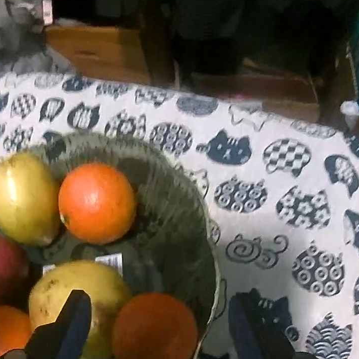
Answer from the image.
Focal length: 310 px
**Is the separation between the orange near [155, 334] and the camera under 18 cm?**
yes

